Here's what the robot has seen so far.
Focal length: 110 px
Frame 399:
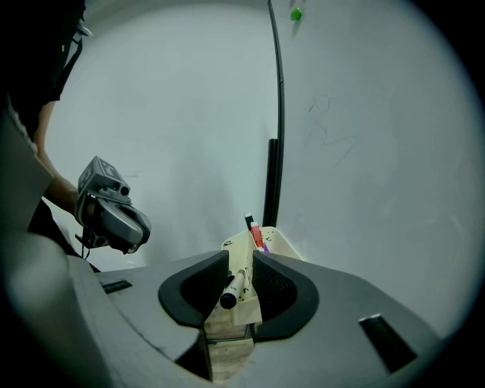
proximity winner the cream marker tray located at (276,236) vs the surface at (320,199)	the surface at (320,199)
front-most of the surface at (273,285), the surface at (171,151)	the surface at (273,285)
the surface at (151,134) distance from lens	50.4 cm
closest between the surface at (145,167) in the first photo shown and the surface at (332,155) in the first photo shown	the surface at (332,155) in the first photo shown
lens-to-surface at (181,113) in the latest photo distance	51.5 cm
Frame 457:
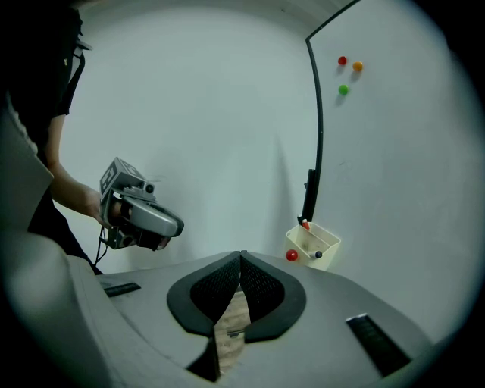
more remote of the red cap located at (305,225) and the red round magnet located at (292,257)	the red cap
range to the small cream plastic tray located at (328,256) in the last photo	21.8 cm
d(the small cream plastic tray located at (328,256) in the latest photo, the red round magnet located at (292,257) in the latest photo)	8.8 cm
